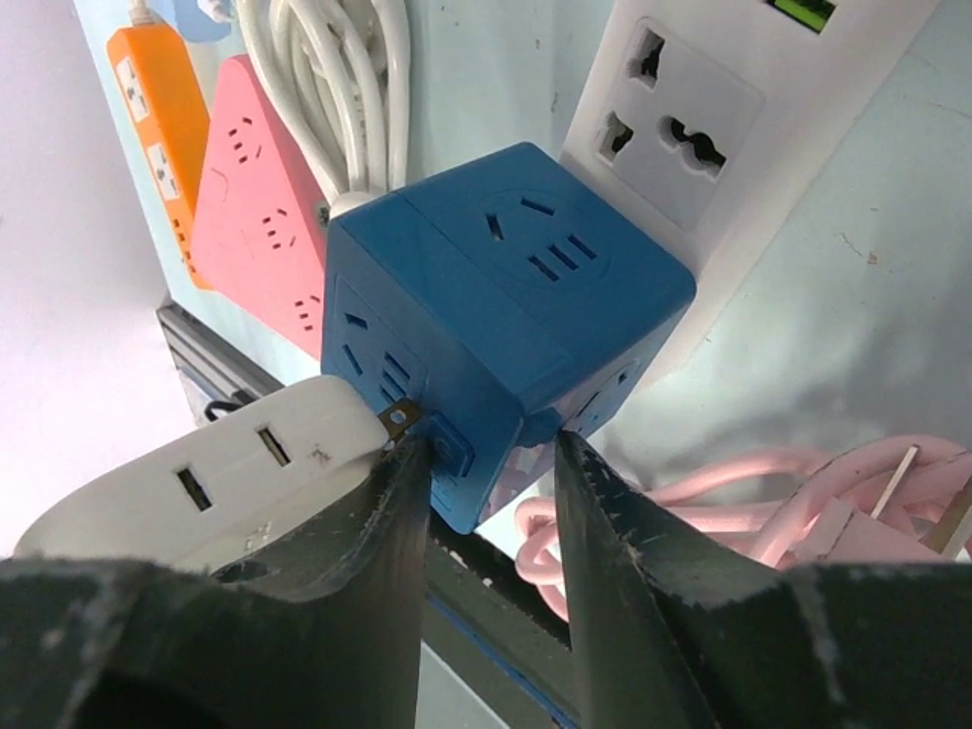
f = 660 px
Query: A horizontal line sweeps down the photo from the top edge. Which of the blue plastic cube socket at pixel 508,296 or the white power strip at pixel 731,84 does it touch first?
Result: the white power strip
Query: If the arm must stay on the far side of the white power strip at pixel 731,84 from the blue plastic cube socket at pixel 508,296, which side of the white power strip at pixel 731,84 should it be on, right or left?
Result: right
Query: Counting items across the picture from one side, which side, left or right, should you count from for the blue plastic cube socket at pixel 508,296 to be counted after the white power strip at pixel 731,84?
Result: right
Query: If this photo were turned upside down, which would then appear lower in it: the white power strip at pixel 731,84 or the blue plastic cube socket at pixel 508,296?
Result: the white power strip
